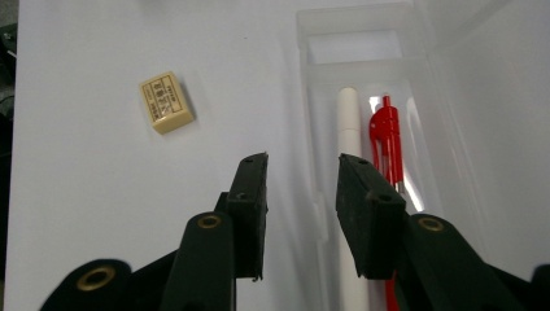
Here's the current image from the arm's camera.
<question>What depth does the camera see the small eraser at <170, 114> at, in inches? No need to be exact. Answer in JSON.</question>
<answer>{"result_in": 6}</answer>
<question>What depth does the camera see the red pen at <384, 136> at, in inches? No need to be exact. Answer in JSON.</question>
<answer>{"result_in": 6}</answer>
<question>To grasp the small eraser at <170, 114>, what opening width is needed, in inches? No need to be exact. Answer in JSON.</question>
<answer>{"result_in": 1}</answer>
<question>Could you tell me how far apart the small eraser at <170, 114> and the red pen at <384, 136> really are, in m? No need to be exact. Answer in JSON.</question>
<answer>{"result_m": 0.12}</answer>
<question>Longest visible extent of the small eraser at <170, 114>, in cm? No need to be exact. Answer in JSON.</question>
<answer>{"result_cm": 3}</answer>
